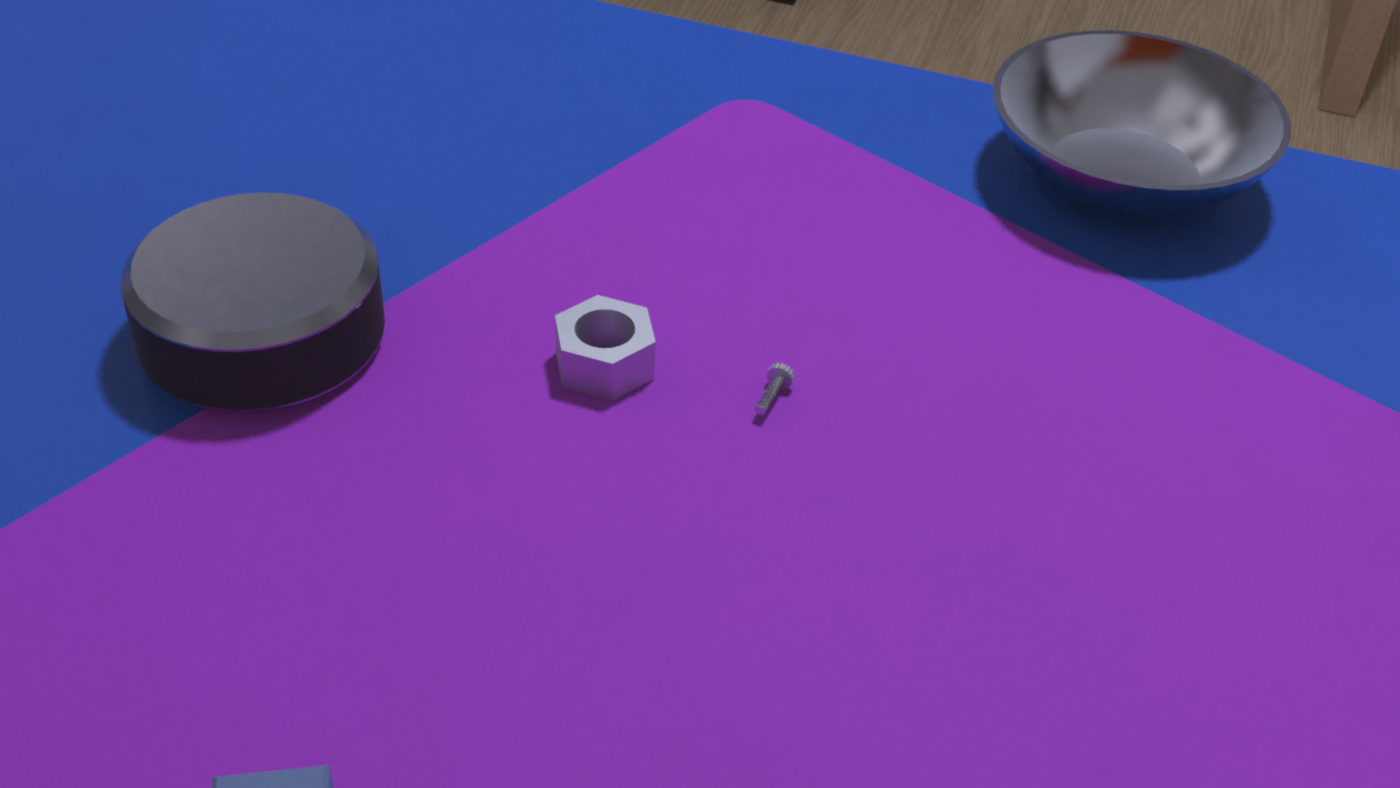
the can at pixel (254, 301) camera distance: 0.541 m
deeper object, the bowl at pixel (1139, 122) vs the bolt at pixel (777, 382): The bowl
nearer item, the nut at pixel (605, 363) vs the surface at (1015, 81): The nut at pixel (605, 363)
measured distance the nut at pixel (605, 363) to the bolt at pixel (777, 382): 0.060 m
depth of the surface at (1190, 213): 0.635 m
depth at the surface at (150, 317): 0.536 m
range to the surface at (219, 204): 0.580 m
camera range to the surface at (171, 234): 0.566 m
